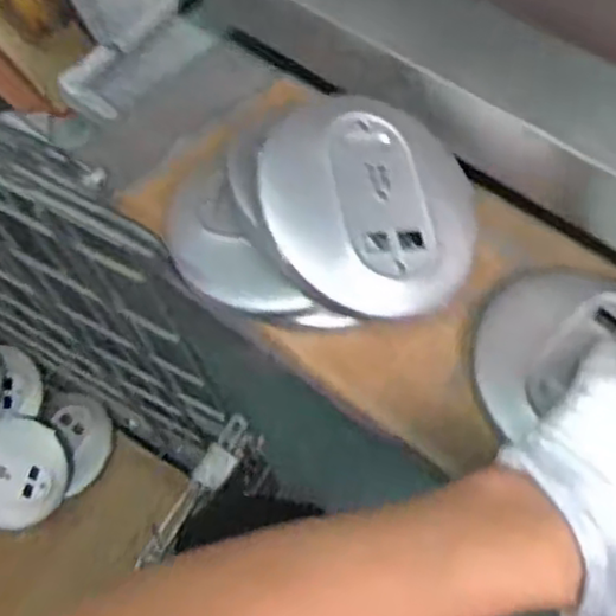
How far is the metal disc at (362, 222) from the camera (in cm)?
46.3
